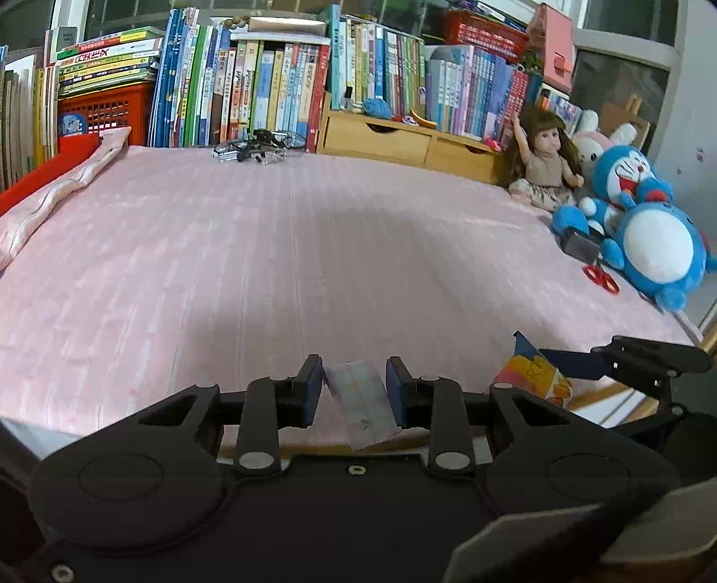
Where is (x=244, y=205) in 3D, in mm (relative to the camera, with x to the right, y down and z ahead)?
(-136, -95, 387)

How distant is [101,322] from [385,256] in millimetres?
276

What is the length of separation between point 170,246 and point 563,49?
3.281 feet

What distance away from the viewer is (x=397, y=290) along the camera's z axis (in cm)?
30.8

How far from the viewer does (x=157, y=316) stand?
22.0 centimetres

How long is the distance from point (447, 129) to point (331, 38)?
33.5 cm

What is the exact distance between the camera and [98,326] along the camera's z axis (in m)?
0.196

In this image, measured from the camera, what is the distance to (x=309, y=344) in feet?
0.769

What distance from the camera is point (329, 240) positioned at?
35.6cm

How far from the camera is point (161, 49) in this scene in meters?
0.447

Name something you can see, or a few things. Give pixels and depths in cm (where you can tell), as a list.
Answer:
- pink bed (269, 251): 31.6 cm
- red crate (108, 108): 46.2 cm
- doll (542, 162): 65.2 cm
- small pale wrapper (363, 404)

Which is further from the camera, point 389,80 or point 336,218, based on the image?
point 389,80

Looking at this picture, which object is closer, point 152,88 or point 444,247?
point 444,247

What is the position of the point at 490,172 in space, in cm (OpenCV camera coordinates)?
(33.9, -28.0, 76.7)

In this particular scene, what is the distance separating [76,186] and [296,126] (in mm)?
460

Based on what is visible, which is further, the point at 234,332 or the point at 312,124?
the point at 312,124

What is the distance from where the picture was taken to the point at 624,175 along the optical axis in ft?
1.609

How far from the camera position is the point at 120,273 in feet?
0.806
